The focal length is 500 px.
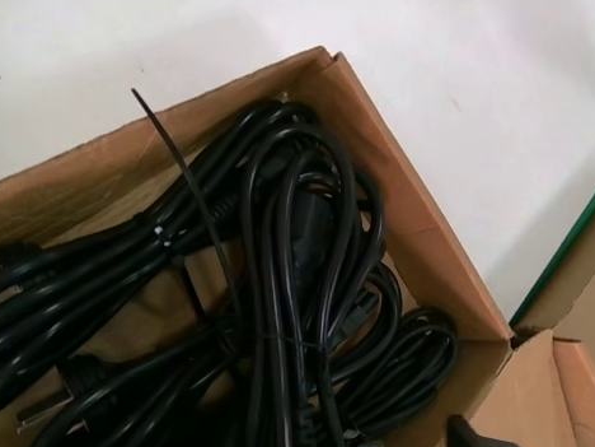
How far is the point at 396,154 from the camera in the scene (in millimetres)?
244

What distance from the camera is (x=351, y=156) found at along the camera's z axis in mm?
265

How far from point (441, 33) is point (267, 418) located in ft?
0.956

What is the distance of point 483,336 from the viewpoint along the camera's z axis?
0.901 feet

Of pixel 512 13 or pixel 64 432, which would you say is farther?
pixel 512 13

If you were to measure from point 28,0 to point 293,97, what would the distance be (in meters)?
0.129

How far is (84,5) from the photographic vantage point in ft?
0.787

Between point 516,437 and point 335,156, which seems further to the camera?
point 516,437

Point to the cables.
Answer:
(254,350)

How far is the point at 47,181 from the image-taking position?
0.596ft

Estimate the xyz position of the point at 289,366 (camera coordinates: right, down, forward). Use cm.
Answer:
(-0.3, 5.4, 18.8)

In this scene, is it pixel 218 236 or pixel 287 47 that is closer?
pixel 218 236

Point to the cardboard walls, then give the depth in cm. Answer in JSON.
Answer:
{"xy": [404, 210], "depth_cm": 26.1}

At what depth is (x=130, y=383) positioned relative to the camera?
0.629 ft

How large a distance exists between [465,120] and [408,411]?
20.8cm

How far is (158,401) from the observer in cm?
19.3

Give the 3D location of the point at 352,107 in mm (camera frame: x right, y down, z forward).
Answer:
(27, -57, 245)

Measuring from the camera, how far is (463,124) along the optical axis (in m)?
0.349

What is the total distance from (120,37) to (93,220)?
0.298 ft

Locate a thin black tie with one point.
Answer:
[190,180]
